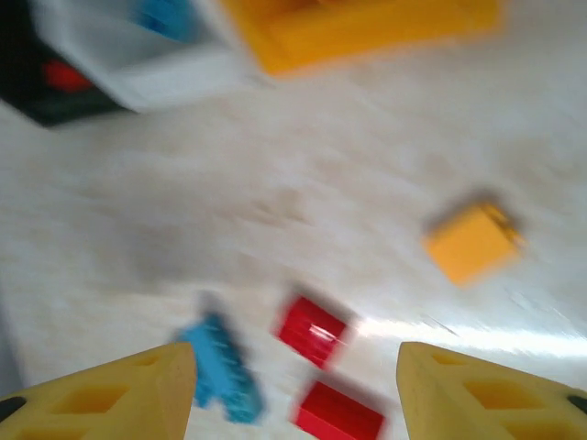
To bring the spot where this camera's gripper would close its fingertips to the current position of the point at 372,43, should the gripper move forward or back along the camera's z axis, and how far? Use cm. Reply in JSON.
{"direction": "forward", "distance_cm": 8.3}

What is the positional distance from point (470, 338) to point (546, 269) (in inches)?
2.38

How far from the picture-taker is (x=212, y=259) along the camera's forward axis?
1.012ft

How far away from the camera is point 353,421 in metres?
0.255

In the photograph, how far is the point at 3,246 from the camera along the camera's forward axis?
0.490m

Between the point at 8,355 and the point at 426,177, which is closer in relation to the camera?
the point at 426,177

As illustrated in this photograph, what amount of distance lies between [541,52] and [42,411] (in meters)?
0.228

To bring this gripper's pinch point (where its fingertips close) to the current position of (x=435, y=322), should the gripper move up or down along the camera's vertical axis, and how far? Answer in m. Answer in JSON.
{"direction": "down", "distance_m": 0.028}

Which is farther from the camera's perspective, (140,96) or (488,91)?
(140,96)

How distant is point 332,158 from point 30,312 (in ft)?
1.643

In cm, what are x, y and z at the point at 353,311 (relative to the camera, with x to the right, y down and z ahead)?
(4.2, 6.2, 25.6)

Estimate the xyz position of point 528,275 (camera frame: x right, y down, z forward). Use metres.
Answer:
(0.130, 0.029, 0.198)

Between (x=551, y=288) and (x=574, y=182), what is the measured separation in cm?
5.8

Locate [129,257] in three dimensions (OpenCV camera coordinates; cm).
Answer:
(-16.5, 3.3, 36.2)

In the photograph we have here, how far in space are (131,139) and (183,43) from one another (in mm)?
102

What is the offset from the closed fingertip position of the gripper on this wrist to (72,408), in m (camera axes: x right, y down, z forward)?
(-0.042, -0.001, -0.027)

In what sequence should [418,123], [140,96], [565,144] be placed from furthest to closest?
[140,96]
[418,123]
[565,144]

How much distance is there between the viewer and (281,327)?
0.265 m

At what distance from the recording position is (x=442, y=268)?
8.06 inches

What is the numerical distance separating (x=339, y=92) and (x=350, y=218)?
0.265 ft

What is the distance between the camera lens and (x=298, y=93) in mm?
236

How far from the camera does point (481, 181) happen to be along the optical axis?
0.650ft

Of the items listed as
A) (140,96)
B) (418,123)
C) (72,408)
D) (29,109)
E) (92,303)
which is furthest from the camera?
(92,303)

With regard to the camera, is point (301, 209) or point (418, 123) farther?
point (301, 209)

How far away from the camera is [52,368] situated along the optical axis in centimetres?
50.8

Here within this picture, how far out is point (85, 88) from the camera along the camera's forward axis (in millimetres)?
268

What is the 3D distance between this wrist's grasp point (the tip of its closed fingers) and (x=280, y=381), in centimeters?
23.5
